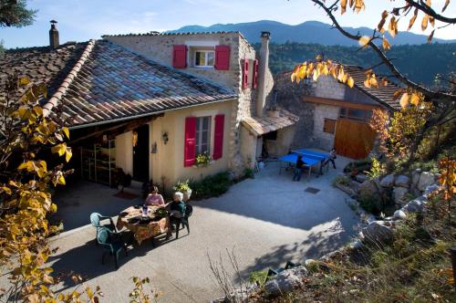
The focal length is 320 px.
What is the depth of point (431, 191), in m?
7.24
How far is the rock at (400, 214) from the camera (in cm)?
631.6
